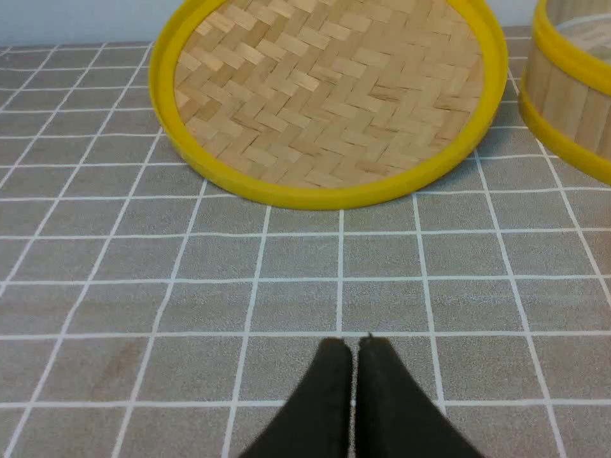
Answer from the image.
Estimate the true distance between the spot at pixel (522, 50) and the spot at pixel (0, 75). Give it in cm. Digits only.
49.0

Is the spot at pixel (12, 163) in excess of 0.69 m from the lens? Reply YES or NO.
NO.

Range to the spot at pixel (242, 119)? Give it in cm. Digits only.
43.6

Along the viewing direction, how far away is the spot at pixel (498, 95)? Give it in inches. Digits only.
16.0

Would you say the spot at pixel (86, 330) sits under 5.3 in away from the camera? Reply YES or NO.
NO.

